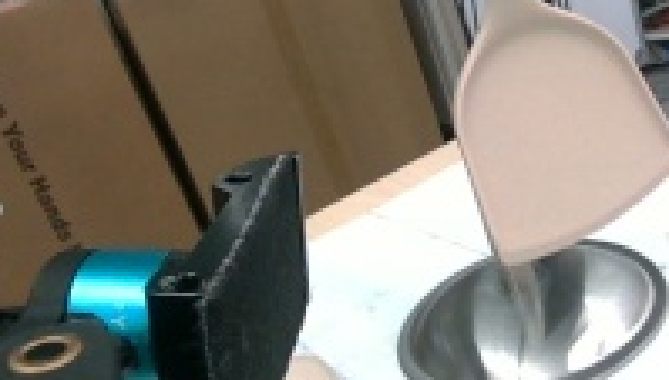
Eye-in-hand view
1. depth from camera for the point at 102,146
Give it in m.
Roughly 1.951 m.
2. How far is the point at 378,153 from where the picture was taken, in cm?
Roughly 222.1 cm.
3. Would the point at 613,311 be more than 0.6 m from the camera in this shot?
Nope.
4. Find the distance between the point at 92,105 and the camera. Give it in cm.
Roughly 192.7 cm.
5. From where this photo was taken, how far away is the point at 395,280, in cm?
Roughly 48.6 cm.
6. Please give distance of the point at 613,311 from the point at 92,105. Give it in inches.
Roughly 69.2 in.
